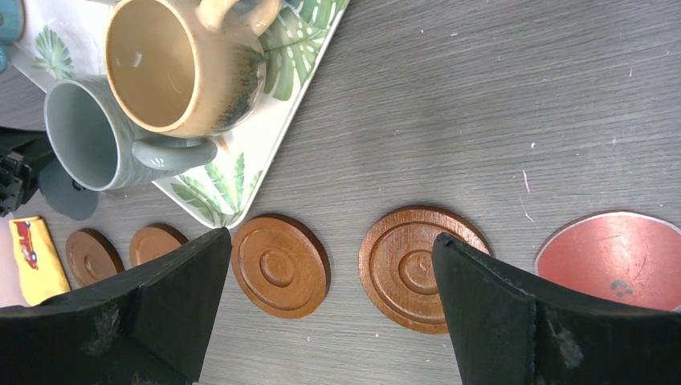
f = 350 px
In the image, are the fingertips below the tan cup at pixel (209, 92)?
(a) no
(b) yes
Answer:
b
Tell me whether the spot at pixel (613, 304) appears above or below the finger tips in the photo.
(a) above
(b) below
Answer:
b
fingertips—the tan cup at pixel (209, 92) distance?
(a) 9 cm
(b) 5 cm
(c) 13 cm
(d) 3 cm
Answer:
c
